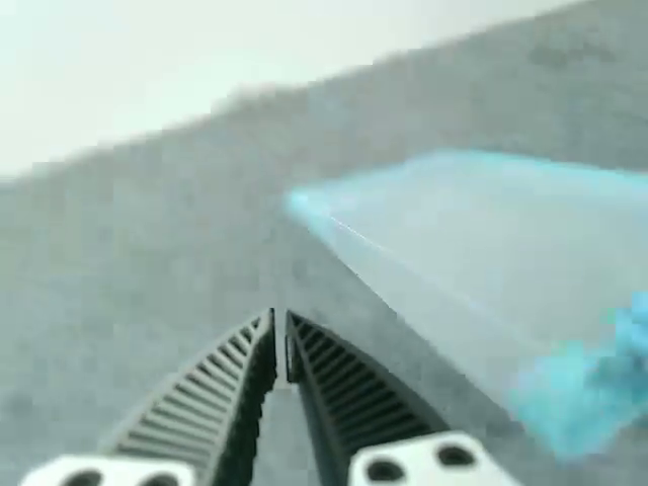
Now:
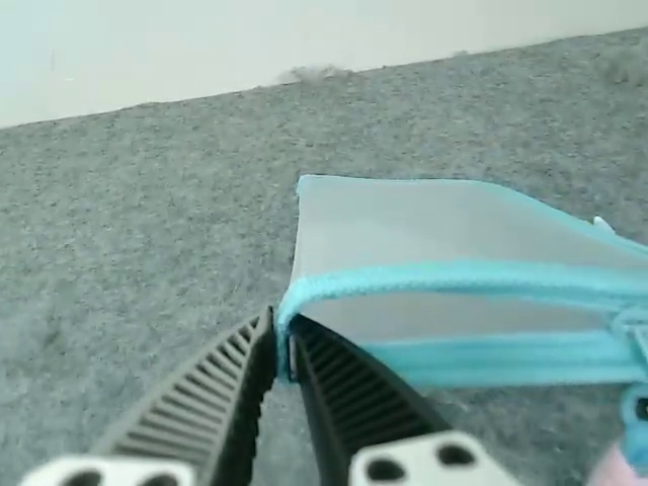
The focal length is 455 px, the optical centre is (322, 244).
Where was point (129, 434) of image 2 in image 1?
on the gripper
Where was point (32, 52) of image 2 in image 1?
out of view
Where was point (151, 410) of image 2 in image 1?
on the gripper
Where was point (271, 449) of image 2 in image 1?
hidden
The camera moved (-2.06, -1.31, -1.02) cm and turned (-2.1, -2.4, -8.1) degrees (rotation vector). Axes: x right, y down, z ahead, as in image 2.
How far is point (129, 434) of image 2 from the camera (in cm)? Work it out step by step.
In image 1: it moves with the camera, so can't triangulate
Depth ≈ 8.2 cm
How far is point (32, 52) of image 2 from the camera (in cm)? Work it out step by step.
In image 1: out of view, so can't triangulate
Depth ≈ 37.4 cm
